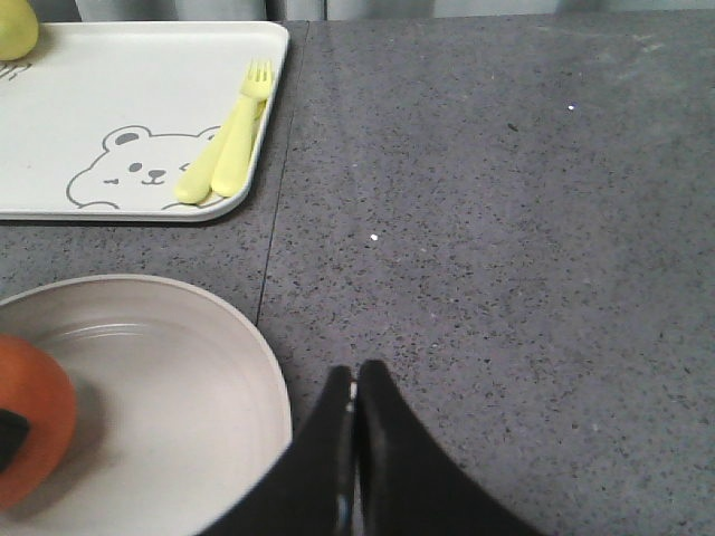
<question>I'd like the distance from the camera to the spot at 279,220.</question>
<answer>35.9 cm</answer>
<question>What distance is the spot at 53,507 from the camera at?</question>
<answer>23.8 cm</answer>
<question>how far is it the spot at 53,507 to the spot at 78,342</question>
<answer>8.7 cm</answer>
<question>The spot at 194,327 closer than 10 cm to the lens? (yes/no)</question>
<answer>no</answer>
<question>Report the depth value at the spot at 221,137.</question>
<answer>40.5 cm</answer>
